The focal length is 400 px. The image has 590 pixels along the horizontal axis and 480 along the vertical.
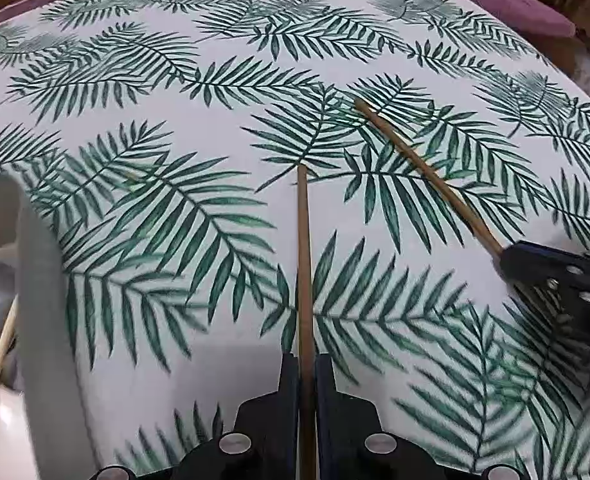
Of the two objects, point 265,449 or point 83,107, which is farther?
point 83,107

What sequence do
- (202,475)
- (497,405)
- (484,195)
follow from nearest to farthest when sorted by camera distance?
(202,475)
(497,405)
(484,195)

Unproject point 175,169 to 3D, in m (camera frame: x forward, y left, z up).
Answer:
(0.240, 0.075, 0.045)

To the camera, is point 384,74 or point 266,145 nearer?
point 266,145

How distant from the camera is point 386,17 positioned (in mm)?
401

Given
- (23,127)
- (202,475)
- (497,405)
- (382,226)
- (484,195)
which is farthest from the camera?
(23,127)

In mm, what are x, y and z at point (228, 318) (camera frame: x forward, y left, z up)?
(186, 32, -38)

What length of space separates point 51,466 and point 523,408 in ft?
0.692

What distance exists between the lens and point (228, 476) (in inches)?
2.65

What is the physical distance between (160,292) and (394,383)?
12.3cm

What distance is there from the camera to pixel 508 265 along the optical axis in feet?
0.648

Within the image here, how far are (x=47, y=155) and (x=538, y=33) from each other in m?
1.136

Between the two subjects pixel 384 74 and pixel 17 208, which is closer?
pixel 17 208

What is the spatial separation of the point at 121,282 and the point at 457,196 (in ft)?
0.674

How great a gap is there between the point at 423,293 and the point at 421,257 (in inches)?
0.88

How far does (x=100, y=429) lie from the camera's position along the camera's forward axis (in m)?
0.149

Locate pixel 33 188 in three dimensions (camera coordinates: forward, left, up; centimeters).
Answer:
(22.9, 18.1, 3.9)

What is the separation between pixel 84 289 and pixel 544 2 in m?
1.473

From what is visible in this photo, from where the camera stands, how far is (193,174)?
23.9cm

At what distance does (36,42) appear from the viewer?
0.362m

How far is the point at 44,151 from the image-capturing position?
0.249 m

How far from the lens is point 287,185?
0.236 meters

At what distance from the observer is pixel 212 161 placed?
24.6 centimetres
